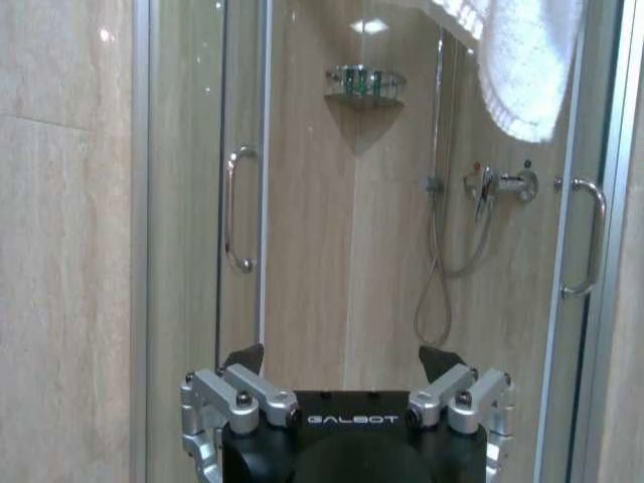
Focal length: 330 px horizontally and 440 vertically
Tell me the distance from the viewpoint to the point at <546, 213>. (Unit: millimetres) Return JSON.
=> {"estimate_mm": 905}
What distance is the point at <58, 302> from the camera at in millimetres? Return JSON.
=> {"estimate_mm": 714}
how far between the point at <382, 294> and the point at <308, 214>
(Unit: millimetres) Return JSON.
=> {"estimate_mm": 373}
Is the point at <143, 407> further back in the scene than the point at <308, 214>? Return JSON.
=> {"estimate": false}
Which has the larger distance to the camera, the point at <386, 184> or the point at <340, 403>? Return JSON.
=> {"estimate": "point at <386, 184>"}
